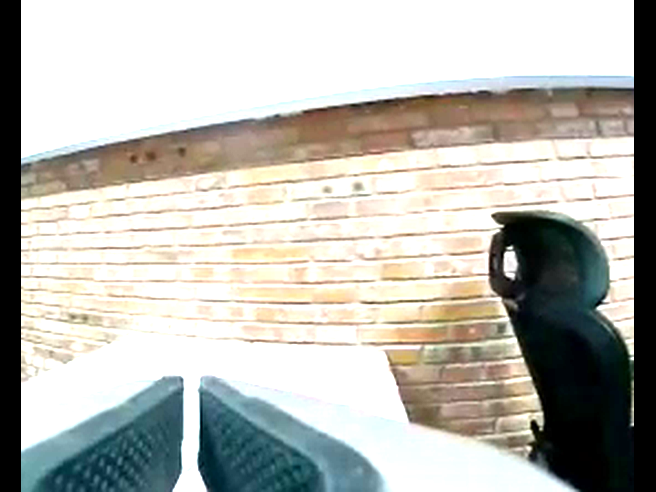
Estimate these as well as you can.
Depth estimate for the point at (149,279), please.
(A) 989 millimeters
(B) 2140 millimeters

A

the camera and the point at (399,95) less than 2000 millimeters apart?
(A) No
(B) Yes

B

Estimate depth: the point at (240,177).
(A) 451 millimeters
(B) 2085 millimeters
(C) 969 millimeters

C

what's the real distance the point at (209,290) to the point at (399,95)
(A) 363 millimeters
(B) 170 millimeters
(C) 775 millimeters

C

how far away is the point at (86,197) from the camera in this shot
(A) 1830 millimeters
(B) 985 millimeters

B

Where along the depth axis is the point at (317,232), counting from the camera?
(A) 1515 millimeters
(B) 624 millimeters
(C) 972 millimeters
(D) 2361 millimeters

C

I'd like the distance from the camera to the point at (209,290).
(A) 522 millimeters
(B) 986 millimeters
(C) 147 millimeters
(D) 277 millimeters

B

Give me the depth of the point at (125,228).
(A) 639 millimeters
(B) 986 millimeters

B

